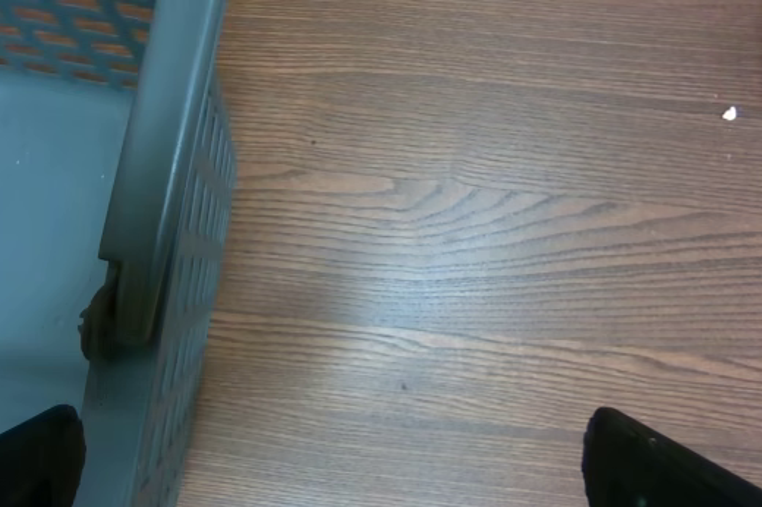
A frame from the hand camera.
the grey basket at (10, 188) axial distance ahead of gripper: 302 mm.
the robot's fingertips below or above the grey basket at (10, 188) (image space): Below.
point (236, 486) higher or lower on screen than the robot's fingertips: Lower.
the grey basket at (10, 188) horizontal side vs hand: Left.
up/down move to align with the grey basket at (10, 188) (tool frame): 41 mm down.
